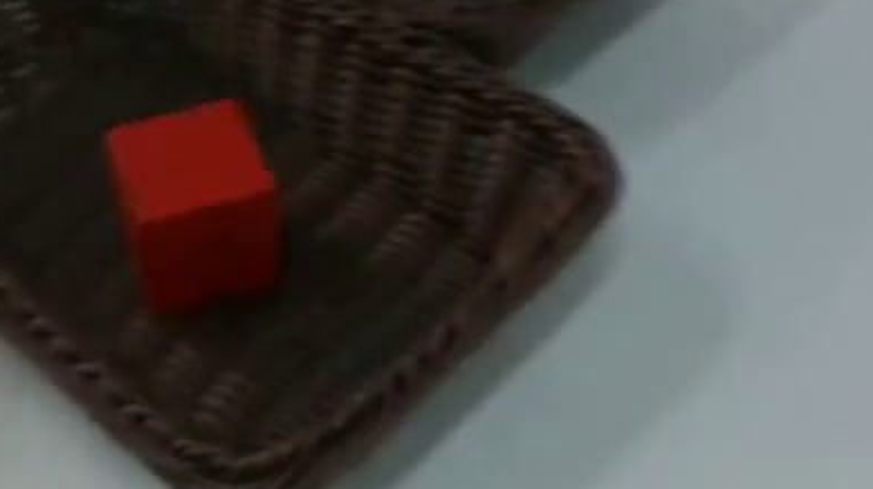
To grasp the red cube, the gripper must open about 52 mm.
